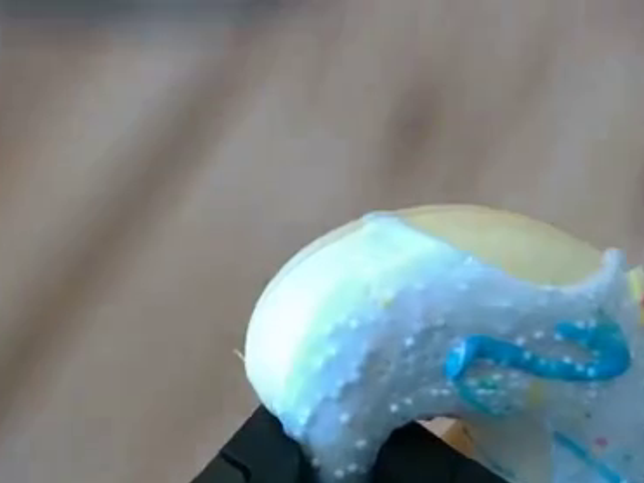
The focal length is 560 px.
Question: Does reaching the white-iced donut at (462,355) mean moving the hand left or right? Answer in a sentence.
Answer: That's right.

